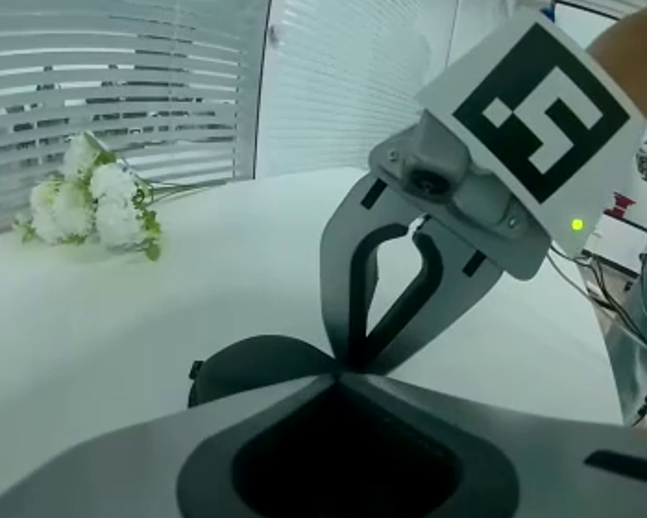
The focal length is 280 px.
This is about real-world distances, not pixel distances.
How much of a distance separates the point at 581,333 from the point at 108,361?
0.443m

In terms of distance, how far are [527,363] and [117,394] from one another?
307mm

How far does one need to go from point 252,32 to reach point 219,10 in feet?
0.221

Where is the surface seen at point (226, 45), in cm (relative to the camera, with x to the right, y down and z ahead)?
(-15.7, -33.5, 36.2)

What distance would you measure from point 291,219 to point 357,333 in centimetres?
25.2

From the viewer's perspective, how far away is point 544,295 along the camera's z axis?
1.003 ft

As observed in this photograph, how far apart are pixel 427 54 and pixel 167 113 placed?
997 millimetres

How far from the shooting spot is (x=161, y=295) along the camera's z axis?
211 millimetres

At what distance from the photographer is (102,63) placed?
0.255 m

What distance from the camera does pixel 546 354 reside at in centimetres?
21.5

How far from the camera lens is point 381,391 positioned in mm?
90

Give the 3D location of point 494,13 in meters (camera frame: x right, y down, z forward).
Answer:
(1.256, -1.817, 1.431)

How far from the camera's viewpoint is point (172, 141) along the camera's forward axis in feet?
1.251

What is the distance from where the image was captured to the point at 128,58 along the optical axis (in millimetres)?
275

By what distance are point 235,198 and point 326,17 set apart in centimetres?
43.8

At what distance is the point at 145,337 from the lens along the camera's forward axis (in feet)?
0.570

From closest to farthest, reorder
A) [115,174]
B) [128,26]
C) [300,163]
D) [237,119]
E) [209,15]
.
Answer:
[115,174]
[128,26]
[209,15]
[237,119]
[300,163]

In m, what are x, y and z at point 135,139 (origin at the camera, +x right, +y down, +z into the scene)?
(-0.268, -0.166, 0.337)

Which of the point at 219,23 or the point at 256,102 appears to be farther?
the point at 256,102

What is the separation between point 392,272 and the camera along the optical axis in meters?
0.298

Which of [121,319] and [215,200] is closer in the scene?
[121,319]

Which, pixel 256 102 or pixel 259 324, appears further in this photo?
pixel 256 102

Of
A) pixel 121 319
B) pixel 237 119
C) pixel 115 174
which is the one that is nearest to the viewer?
pixel 121 319
